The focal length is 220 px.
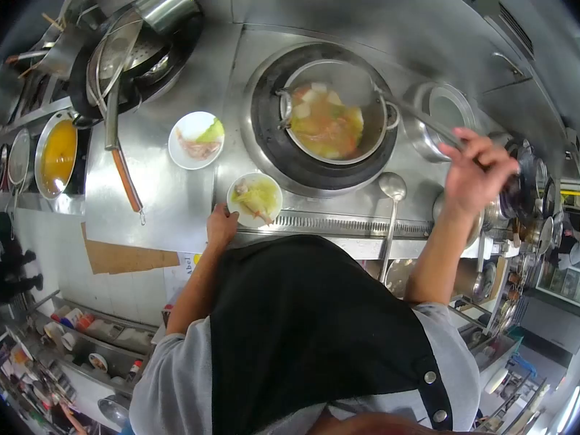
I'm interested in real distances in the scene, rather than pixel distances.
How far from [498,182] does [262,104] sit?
584 mm

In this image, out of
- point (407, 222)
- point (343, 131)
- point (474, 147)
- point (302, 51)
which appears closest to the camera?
point (474, 147)

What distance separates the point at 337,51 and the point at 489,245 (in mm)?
1230

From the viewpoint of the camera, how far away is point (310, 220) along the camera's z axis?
808 mm

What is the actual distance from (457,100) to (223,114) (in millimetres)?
978

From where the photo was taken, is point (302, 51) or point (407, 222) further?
point (407, 222)

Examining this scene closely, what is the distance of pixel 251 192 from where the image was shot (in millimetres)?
710

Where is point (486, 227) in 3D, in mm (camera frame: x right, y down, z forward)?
(1138, 57, 922)

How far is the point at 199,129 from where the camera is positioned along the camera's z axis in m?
0.58

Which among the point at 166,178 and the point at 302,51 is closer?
the point at 302,51

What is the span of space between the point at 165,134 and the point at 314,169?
21.04 inches

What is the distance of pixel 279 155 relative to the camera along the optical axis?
62.3cm

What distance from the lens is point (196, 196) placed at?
0.65 metres

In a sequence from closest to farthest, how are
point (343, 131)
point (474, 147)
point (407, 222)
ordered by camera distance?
1. point (474, 147)
2. point (343, 131)
3. point (407, 222)

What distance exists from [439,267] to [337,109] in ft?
2.03

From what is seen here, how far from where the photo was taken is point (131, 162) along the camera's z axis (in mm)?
687

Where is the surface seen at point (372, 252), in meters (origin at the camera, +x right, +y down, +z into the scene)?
(0.302, 0.128, 0.773)

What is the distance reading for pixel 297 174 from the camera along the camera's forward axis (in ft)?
2.16

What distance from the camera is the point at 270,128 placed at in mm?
587

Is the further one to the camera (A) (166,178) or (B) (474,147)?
(A) (166,178)

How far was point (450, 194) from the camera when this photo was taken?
279 millimetres

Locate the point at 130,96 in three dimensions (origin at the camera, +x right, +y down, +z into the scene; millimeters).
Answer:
(-392, -295, 383)

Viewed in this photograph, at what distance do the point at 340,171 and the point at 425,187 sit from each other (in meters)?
0.52
